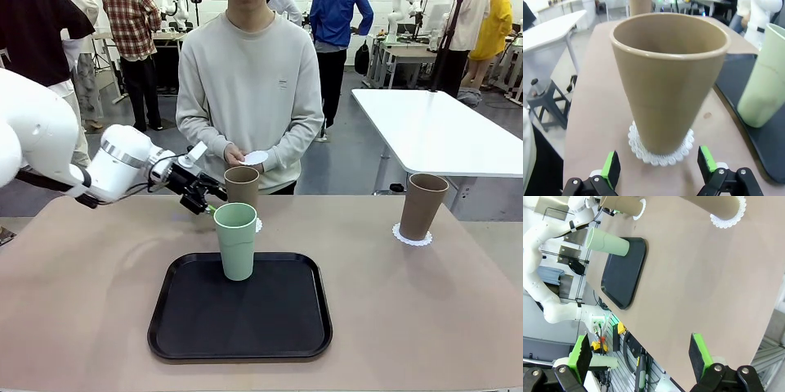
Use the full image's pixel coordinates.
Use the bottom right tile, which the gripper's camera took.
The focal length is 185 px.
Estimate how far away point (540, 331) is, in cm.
431.9
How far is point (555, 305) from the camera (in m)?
1.026
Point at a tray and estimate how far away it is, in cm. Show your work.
Pixel: (623, 274)
Endpoints: (613, 302), (633, 237)
Apparent size = sqrt((633 - 613)**2 + (302 - 237)**2) = 68 px
Physical size ~ 26.3 cm
Depth = focal length * physical size / apparent size = 185 * 26.3 / 68 = 71.6 cm
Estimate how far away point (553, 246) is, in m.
3.988
